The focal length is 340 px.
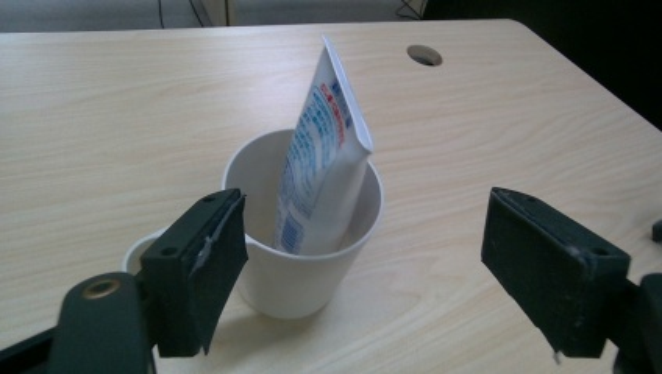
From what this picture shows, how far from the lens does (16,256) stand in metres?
0.208

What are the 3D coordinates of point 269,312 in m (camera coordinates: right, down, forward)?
(-0.037, 0.075, 0.204)

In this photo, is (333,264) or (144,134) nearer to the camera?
(333,264)

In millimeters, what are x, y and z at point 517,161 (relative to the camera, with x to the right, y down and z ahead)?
(192, -27, 347)

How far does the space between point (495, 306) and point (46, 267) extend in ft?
0.985

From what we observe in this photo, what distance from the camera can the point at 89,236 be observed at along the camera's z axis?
22.3cm

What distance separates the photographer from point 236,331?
0.205m

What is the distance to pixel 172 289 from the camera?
66 millimetres

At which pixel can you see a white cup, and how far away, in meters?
(300,273), 0.150 meters

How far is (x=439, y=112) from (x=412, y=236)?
0.551ft

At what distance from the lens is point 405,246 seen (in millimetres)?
261

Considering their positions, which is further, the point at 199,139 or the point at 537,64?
the point at 537,64

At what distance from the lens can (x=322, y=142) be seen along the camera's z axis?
0.429 ft

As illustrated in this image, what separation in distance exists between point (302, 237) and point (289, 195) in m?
0.021

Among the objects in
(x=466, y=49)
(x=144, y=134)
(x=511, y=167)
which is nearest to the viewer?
(x=144, y=134)

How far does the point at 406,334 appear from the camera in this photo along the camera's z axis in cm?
22.1

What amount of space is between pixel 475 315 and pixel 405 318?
0.053 meters

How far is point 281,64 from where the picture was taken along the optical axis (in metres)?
0.373
